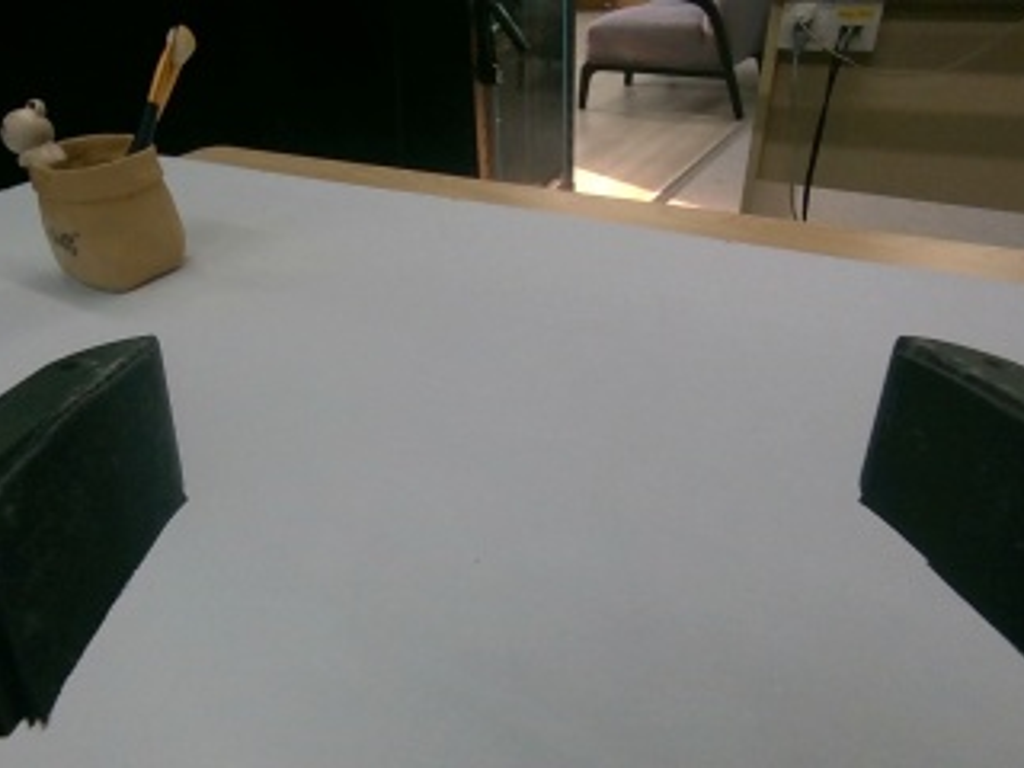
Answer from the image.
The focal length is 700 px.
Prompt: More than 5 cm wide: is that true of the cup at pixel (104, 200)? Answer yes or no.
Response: Yes

